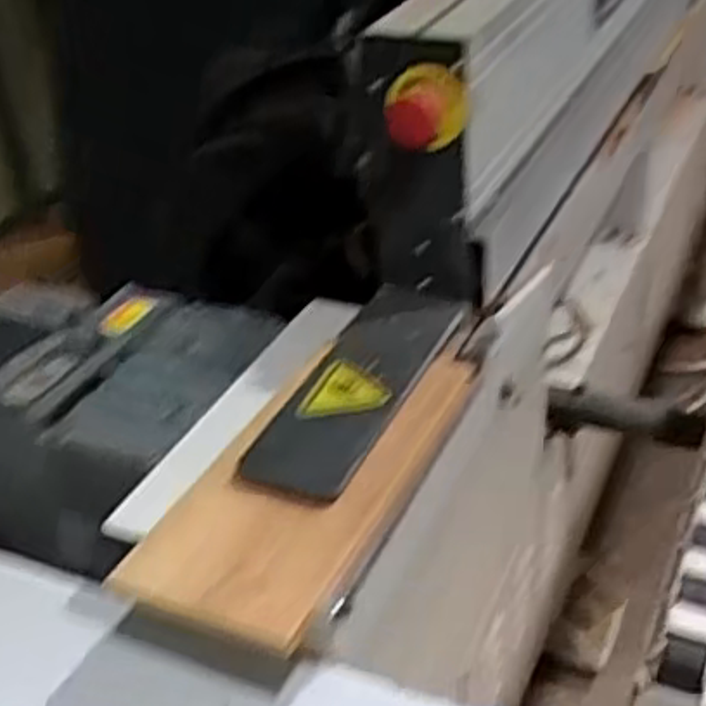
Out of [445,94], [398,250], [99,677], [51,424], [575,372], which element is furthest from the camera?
[575,372]

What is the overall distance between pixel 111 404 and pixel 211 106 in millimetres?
361

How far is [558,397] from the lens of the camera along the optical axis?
1.174 meters

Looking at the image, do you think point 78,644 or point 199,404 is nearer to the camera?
point 78,644

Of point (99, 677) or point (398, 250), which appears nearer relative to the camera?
point (99, 677)

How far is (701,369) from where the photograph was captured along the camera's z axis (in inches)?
101.52

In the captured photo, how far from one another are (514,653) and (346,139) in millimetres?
780

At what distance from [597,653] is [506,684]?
0.361m

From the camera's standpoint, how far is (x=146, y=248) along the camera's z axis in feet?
4.499

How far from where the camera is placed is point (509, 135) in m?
0.848

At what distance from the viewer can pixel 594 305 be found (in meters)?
1.703

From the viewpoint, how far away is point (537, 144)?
37.77 inches

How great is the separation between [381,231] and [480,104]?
0.167 metres

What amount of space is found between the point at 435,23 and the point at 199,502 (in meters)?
0.380

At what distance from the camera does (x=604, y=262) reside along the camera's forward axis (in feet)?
5.460

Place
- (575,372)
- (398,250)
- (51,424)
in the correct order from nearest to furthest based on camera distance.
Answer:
1. (51,424)
2. (398,250)
3. (575,372)

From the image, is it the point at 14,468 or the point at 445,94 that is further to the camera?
the point at 14,468

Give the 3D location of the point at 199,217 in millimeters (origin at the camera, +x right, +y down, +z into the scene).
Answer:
(-185, -164, 1218)

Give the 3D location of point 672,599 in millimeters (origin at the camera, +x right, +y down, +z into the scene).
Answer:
(200, 154, 597)

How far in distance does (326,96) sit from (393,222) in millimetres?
138

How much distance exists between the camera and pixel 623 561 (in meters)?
2.095

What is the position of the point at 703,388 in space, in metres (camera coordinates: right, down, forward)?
(0.892, 0.090, 2.468)

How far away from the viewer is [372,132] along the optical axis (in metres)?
0.957
